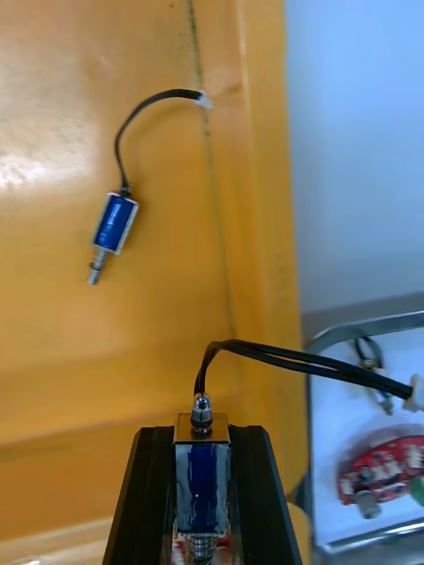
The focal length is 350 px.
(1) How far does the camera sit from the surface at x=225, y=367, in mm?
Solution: 234 mm
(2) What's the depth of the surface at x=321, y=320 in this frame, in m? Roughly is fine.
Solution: 0.23 m
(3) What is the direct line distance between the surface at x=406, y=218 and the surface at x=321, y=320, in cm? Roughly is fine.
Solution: 8 cm
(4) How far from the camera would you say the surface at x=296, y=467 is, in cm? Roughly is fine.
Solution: 18 cm
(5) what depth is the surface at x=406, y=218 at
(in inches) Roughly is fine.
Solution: 9 in
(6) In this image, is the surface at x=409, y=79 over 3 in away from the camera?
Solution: Yes
